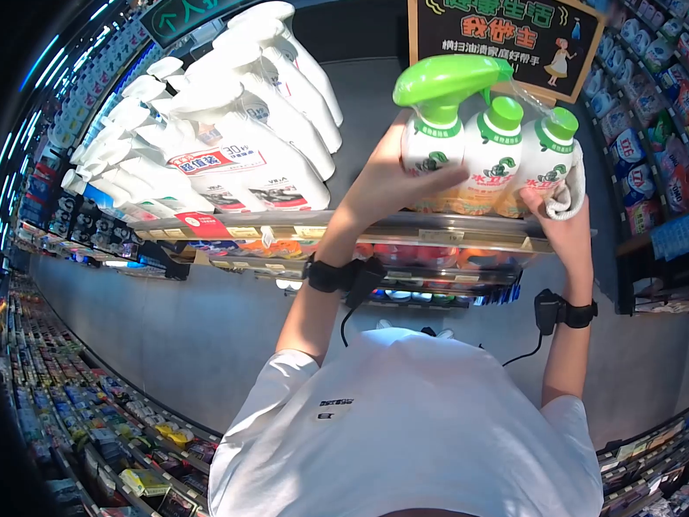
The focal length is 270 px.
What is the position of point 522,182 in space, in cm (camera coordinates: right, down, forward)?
(18.8, -8.6, 23.5)

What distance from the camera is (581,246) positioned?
22.8 cm

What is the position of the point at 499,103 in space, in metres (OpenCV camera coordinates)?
(0.125, -0.136, 0.173)

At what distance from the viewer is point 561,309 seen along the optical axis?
0.912 feet

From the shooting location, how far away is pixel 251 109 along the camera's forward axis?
0.836 feet

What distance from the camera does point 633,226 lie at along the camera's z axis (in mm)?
949

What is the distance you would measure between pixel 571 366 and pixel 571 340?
0.04 m

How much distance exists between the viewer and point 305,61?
11.35 inches

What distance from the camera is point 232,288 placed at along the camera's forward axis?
1.85m

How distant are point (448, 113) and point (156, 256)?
2070mm

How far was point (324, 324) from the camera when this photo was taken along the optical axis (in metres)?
0.35

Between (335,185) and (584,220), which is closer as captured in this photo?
(584,220)

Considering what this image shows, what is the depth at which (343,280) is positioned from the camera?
0.33 metres

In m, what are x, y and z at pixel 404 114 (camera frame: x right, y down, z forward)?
(0.057, -0.154, 0.250)

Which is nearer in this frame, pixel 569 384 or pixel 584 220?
pixel 584 220

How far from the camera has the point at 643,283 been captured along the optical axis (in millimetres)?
868

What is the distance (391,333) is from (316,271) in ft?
0.89

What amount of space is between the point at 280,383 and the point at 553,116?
40.0 centimetres

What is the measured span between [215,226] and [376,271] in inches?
12.43

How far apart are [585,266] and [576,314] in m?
0.07

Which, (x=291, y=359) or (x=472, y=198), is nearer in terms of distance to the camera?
(x=472, y=198)
